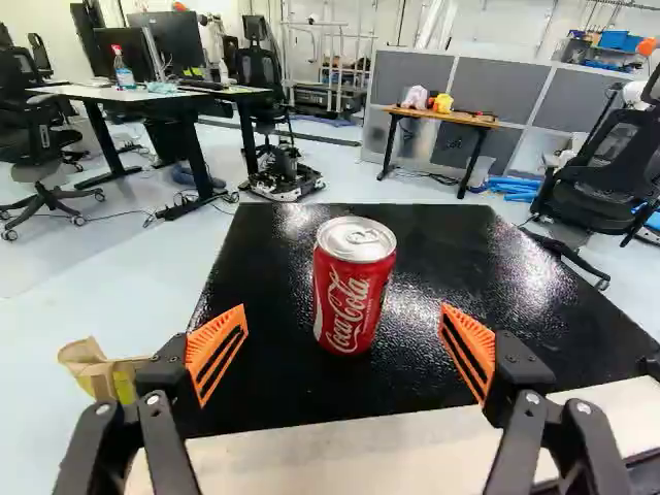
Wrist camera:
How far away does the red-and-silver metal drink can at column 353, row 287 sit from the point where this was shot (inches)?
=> 6 in.
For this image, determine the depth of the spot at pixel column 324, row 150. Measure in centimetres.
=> 352 cm.
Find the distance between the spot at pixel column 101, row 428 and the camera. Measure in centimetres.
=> 9 cm.
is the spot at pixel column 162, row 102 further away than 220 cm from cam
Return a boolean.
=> False
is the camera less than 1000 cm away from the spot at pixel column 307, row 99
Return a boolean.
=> True
